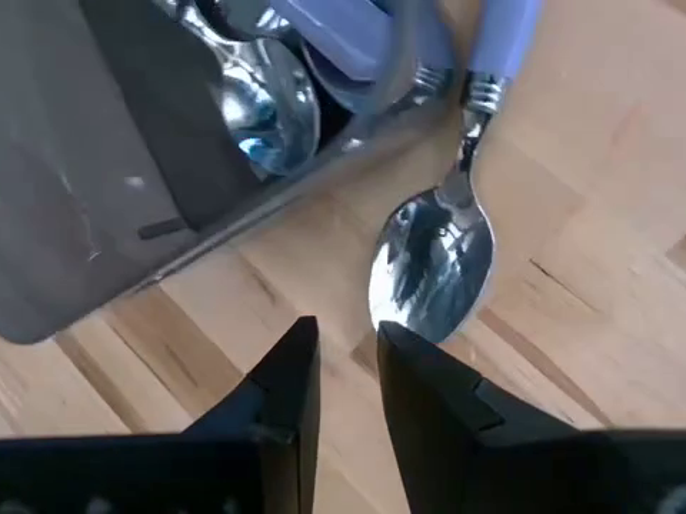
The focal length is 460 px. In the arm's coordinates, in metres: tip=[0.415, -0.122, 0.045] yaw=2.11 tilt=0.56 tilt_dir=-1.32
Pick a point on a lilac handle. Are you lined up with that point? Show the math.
Lilac handle: pixel (505, 34)
Spot straight below the gripper: (409, 299)
Gap right in the picture ~ 0.021 m
Gap up in the picture ~ 0.072 m
Picture right, in the arm's axes = (cos(yaw), sin(yaw)) = (cos(2.11), sin(2.11)) = (-0.513, 0.858)
Picture up, in the arm's axes = (-sin(yaw), cos(yaw)) = (-0.858, -0.513)
Move = gap right * picture right + gap up * picture up = 0.021 * (-0.513, 0.858) + 0.072 * (-0.858, -0.513) = (-0.073, -0.019) m
New position = tip + move = (0.415, -0.122) + (-0.073, -0.019) = (0.342, -0.141) m
Length of the move = sqrt((-0.073)**2 + (-0.019)**2) = 0.075 m
Lined up (within 0.02 m)? 0.075 >= 0.02, so no
